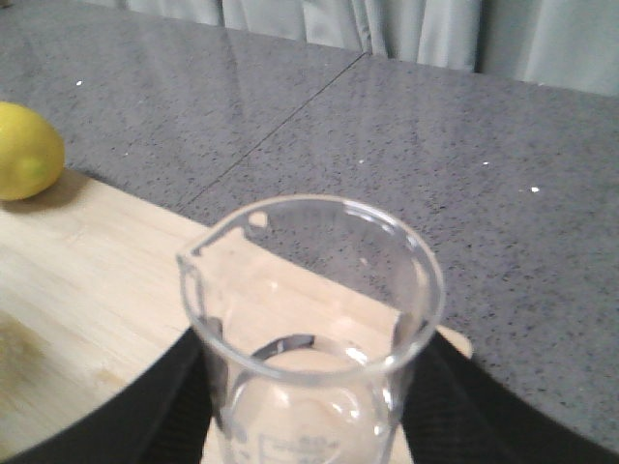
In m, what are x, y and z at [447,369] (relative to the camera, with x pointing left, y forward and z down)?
(-0.025, 0.087, 0.027)

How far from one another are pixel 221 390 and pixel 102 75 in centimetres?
51.9

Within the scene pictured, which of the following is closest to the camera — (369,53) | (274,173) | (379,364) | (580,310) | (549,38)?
(379,364)

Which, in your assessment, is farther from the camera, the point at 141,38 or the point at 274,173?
the point at 141,38

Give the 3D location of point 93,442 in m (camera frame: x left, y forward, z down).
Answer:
(0.030, 0.066, 0.030)

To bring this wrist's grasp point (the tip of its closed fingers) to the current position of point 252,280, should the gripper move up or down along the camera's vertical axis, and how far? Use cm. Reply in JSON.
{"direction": "up", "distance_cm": 1.9}

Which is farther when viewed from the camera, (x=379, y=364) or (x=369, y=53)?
(x=369, y=53)

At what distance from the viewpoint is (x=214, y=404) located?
4.10 inches

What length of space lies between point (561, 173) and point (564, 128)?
66 millimetres

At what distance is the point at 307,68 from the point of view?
513 millimetres

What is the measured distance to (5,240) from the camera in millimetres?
303

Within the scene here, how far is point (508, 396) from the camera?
0.259 feet

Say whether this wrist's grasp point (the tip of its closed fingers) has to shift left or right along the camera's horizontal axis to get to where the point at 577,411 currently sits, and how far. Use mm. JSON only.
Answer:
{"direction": "right", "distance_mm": 121}

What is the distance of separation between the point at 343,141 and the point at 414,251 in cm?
30.7

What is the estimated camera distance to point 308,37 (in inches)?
22.36

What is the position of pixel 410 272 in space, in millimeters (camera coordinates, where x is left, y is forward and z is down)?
(-21, 104, 11)

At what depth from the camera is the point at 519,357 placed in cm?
24.2

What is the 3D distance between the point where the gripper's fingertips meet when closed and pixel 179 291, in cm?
16.5

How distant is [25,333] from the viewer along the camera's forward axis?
24.9cm

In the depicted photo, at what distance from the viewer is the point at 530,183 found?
0.345 meters

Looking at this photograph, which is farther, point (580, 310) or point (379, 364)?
point (580, 310)

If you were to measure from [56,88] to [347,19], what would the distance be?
1.053ft

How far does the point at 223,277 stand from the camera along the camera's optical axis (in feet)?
0.326

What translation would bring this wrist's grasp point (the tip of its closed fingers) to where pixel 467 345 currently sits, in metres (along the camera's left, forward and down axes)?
(-0.073, 0.111, 0.027)

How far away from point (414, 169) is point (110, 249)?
0.223 meters

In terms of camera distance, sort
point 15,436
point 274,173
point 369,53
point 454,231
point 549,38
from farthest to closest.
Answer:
point 369,53 → point 549,38 → point 274,173 → point 454,231 → point 15,436

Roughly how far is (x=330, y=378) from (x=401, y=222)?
255 millimetres
